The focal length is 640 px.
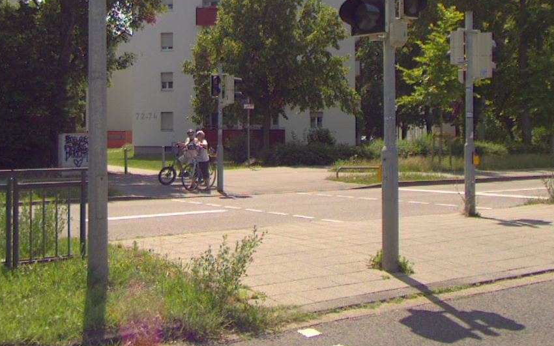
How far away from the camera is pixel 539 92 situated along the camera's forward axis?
1251 inches

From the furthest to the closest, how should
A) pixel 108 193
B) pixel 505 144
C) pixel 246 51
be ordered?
pixel 505 144
pixel 246 51
pixel 108 193

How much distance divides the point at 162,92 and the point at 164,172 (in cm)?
2633

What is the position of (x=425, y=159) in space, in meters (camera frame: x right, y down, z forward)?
(5.61, -0.56, 26.52)

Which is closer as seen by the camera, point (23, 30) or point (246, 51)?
point (23, 30)

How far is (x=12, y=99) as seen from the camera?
20043 mm

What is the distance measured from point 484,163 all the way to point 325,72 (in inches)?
328

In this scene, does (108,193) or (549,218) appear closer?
(549,218)

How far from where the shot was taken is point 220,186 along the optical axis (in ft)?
56.1

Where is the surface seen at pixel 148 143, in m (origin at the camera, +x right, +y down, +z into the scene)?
(-8.81, -1.91, 43.62)

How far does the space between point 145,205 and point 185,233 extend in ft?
15.0

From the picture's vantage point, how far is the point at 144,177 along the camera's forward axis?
1823 cm

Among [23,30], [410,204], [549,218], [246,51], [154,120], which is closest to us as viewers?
[549,218]

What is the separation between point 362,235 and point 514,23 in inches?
1347

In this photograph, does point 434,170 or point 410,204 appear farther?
point 434,170

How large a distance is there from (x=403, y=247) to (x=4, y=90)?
1609cm

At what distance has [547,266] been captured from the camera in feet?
24.4

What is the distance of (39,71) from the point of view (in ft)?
68.0

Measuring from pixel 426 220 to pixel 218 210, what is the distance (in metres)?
3.64

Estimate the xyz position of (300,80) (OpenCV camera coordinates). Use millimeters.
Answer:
(1061, -4402, 32158)

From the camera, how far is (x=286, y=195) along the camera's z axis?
14884 mm

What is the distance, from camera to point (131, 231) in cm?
809

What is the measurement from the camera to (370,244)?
306 inches
